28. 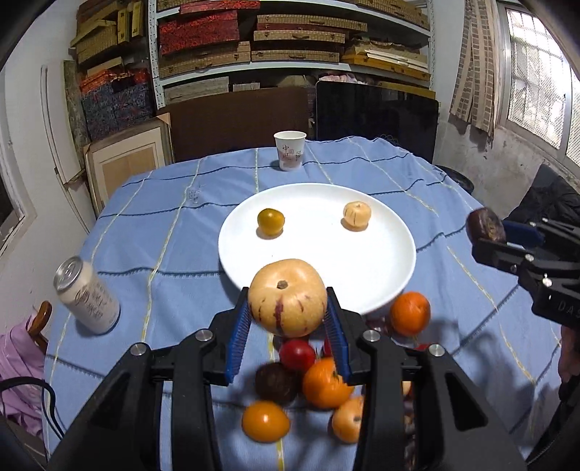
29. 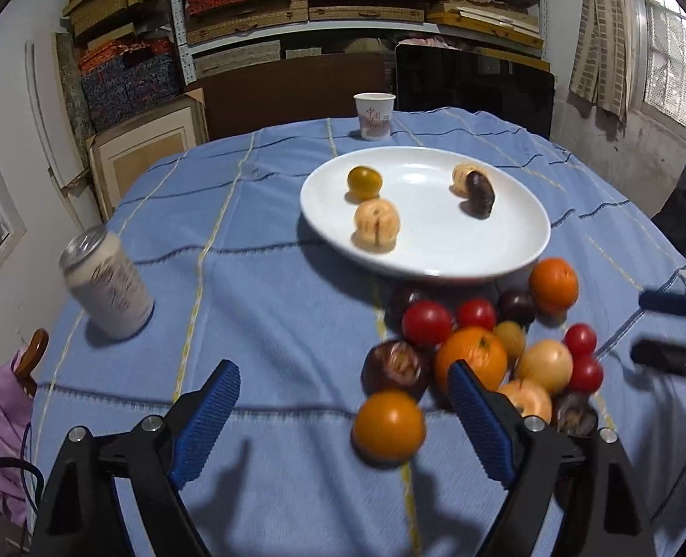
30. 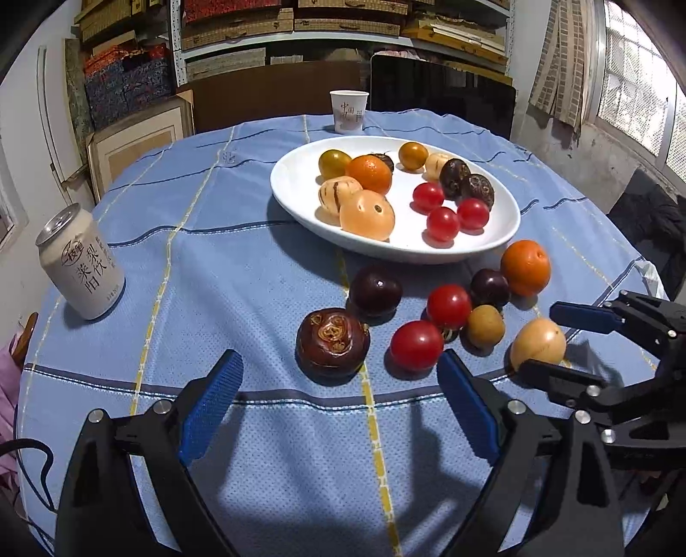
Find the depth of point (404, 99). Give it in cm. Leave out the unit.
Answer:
106.7
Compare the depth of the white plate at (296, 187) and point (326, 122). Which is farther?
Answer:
point (326, 122)
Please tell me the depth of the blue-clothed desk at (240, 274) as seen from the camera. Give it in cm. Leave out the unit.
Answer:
19.5
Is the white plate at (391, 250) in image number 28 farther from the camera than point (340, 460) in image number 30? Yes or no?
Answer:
Yes
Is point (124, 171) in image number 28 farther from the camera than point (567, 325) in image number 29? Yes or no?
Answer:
Yes
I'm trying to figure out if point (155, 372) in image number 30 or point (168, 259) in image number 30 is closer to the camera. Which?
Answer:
point (155, 372) in image number 30
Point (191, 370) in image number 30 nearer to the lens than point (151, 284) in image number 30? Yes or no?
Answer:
Yes
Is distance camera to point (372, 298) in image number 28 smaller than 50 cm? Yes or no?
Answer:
Yes
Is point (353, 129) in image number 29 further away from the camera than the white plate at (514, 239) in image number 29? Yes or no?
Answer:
Yes
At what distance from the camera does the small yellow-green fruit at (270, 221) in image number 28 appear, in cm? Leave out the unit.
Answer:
30.1
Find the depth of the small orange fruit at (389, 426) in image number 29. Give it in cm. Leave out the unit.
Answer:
12.7
